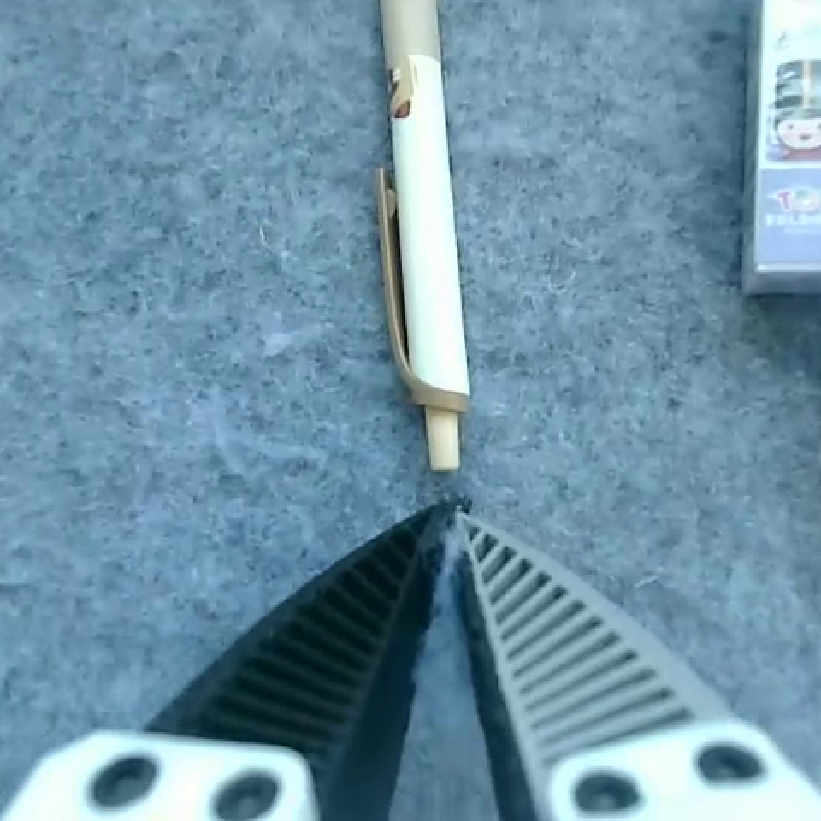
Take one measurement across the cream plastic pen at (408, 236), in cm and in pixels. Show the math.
Physical size ~ 1.5 cm
Opposite edges: (380, 239), (455, 232)
Apparent size = sqrt((455 - 380)**2 + (239 - 232)**2) = 75 px
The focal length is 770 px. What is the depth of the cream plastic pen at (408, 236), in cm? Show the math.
Depth = focal length * physical size / apparent size = 770 * 1.5 / 75 = 15.4 cm
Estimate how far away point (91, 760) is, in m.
0.073
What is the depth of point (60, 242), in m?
0.164
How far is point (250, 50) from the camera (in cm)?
16.4
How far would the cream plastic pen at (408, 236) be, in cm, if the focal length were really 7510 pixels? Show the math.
Depth = focal length * physical size / apparent size = 7510 * 1.5 / 75 = 150.2 cm
